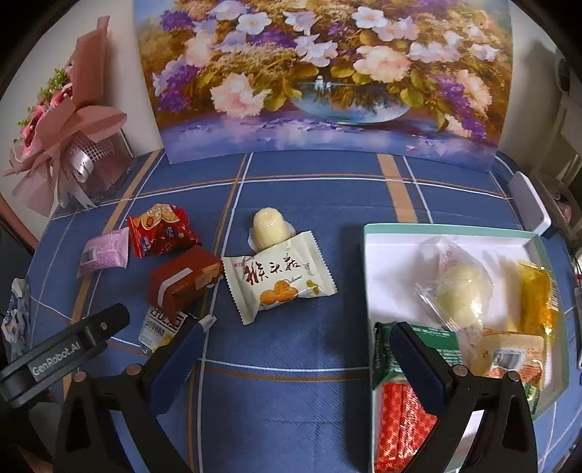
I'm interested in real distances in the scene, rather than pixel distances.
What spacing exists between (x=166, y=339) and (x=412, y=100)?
40.0 cm

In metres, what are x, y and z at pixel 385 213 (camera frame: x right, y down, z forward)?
(0.104, -0.049, 0.237)

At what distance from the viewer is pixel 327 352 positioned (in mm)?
170

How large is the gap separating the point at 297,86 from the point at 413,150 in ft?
0.645

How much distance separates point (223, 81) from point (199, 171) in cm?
14.4

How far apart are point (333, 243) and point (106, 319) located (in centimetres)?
20.8

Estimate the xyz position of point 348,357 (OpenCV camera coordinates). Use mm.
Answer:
(44, 83, 166)

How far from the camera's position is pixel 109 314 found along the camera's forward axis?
0.360ft

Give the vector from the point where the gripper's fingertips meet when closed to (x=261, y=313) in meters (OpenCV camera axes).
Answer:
(-0.030, 0.014, 0.061)

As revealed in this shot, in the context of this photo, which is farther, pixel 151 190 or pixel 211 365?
pixel 151 190

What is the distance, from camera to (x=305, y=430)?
0.450ft

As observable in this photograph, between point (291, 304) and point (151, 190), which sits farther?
point (151, 190)

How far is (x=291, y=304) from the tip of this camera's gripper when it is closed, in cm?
6.4

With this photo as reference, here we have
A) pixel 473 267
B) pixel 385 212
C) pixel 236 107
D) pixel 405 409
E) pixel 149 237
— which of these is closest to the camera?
pixel 405 409

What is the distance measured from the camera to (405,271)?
0.644 ft

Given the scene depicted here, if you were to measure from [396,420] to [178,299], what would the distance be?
197 millimetres

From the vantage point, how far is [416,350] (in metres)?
0.076

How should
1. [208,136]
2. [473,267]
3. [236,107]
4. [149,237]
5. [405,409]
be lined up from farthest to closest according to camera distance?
[208,136] > [236,107] > [149,237] > [473,267] > [405,409]

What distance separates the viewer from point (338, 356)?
0.167 m

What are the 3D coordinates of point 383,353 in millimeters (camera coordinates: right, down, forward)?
(58, 63, 126)

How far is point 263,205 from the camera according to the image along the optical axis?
255mm

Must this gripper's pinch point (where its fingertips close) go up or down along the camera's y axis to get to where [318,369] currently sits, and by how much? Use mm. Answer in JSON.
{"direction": "down", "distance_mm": 55}

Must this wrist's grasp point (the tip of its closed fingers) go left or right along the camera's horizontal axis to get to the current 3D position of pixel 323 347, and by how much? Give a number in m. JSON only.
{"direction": "right", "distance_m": 0.023}

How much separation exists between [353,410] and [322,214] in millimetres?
196

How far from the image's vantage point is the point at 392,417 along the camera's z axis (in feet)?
0.412

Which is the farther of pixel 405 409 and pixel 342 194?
pixel 342 194

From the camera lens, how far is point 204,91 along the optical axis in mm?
236
